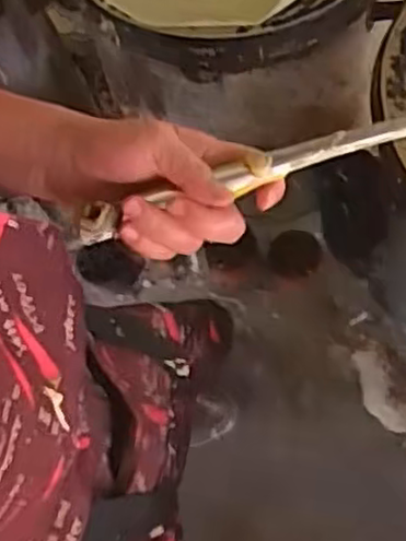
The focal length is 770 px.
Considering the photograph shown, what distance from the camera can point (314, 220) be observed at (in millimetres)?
1485

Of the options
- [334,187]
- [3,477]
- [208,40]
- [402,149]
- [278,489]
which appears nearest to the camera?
[3,477]

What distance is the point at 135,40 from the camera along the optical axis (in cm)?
80.0

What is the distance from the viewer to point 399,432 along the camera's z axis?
1.393 m

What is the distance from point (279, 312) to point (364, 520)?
390 mm

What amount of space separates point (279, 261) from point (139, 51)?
29.03 inches

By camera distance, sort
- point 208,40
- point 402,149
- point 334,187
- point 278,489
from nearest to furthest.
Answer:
point 402,149 → point 208,40 → point 334,187 → point 278,489

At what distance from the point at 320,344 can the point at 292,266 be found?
15.6cm

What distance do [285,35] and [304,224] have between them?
0.741m

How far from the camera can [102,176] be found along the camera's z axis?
0.441m

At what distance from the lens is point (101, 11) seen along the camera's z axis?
80.7 cm

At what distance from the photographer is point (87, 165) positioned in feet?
1.445

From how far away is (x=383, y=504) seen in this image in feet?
4.456

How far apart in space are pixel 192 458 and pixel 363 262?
1.757 ft

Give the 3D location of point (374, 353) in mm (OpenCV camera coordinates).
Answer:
(320, 154, 1438)

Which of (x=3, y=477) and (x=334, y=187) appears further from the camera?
(x=334, y=187)

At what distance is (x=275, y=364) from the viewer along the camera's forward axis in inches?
58.10

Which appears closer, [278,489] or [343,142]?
[343,142]

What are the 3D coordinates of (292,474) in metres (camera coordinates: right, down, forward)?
(0.162, 0.357, 1.413)

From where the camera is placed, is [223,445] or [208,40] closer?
[208,40]

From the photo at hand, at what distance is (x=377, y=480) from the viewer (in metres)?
1.376

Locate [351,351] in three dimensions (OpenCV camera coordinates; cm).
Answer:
(27.9, 15.0, 145.1)

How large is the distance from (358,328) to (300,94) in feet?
2.134
